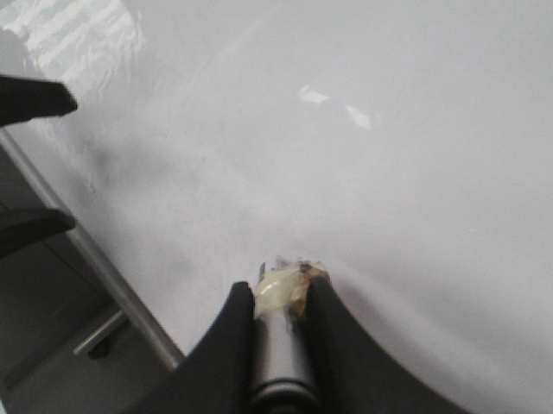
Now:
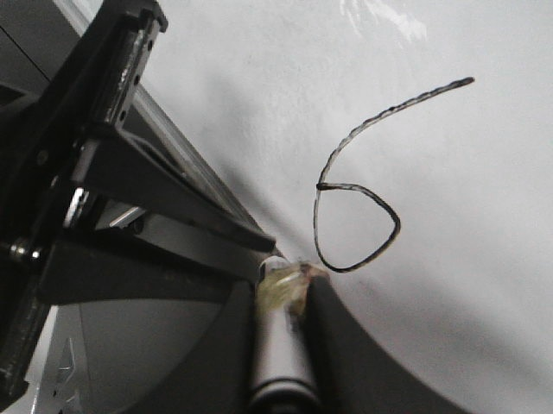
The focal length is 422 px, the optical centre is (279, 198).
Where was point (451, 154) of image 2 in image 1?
hidden
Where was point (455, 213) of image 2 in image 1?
hidden
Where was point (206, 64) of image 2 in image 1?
[133, 210]
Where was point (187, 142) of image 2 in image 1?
[120, 280]
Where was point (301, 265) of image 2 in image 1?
on the gripper
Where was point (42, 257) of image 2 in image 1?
moved
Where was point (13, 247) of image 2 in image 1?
out of view
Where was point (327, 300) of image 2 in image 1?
on the gripper
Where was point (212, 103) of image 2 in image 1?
[139, 244]
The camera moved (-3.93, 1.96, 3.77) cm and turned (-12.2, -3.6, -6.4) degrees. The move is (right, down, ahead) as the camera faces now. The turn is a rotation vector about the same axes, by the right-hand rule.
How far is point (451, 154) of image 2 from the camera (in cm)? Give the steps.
Same point in image 1: hidden, so can't triangulate
Estimated depth: about 17.7 cm
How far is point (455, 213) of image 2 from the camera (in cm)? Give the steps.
Same point in image 1: hidden, so can't triangulate
Estimated depth: about 17.9 cm
